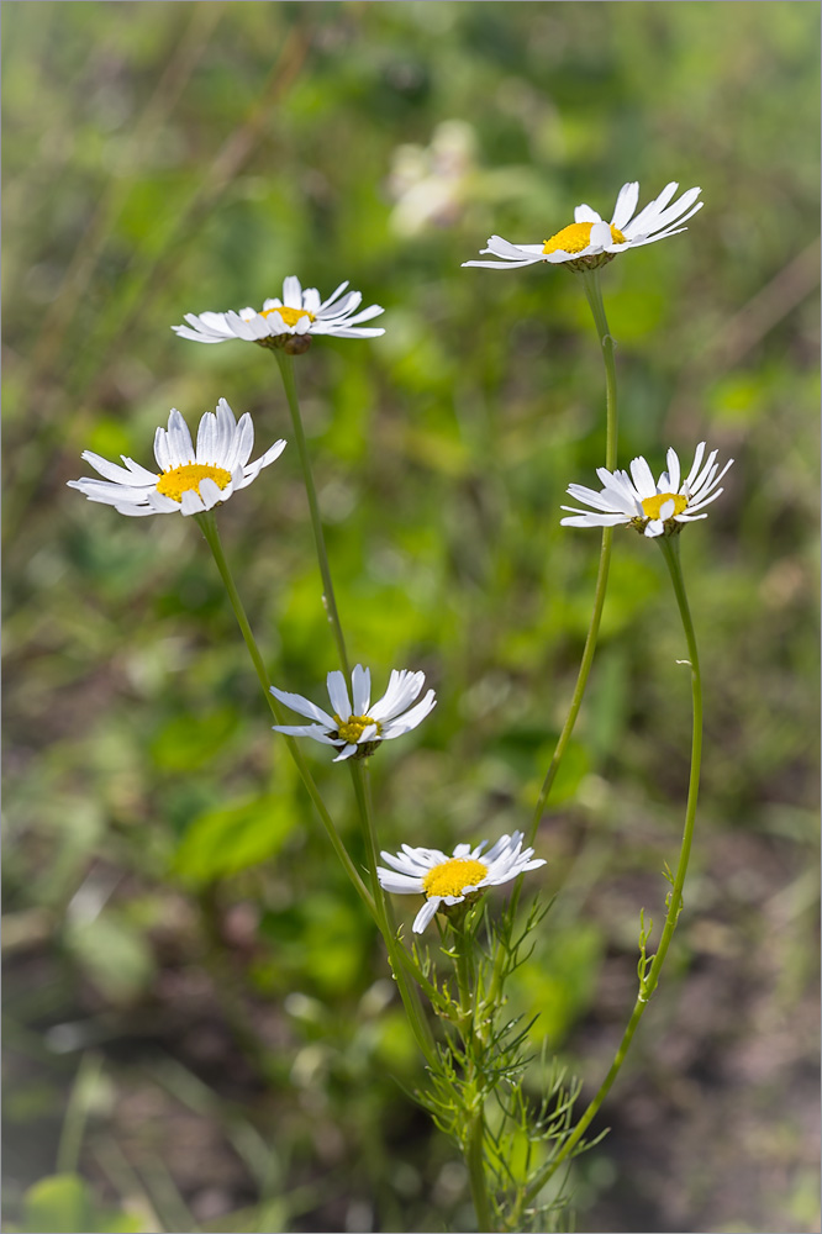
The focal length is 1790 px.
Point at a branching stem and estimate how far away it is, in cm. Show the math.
Position in the image: (605, 552)
Edge pixels: (531, 843), (595, 270)
Apparent size = sqrt((595 - 531)**2 + (843 - 270)**2) = 577 px
Physical size ~ 9.1 cm
Distance from the camera = focal length * physical size / apparent size = 1790 * 9.1 / 577 = 28.2 cm
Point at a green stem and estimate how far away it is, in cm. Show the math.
Position in the image: (681, 865)
Edge pixels: (528, 1201), (676, 534)
Apparent size = sqrt((676 - 528)**2 + (1201 - 534)**2) = 683 px
Physical size ~ 10.8 cm
Distance from the camera = focal length * physical size / apparent size = 1790 * 10.8 / 683 = 28.3 cm
